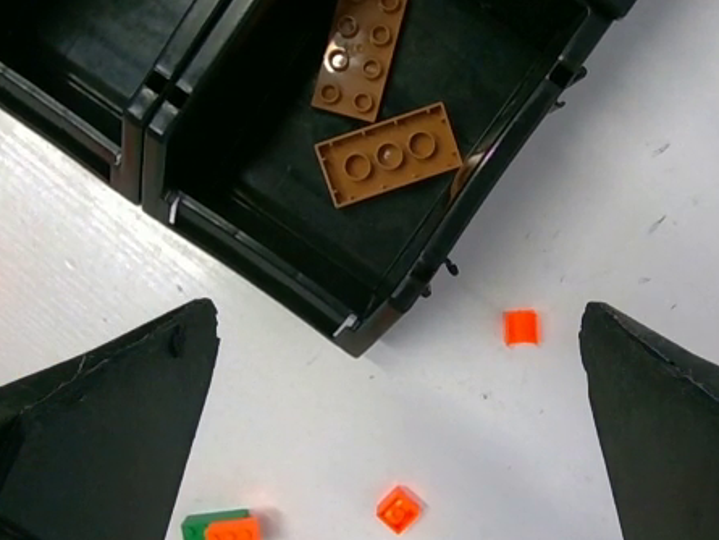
Query: After turning the image 90 degrees clockwise, is the small orange brick @ (231, 539) above or below the small orange lego @ (399, 510)?
Result: Above
Query: After trading the spots of the small orange lego @ (399, 510) and the small orange brick @ (231, 539), which way would the small orange lego @ (399, 510) have moved in the picture, left or right?
Result: Left
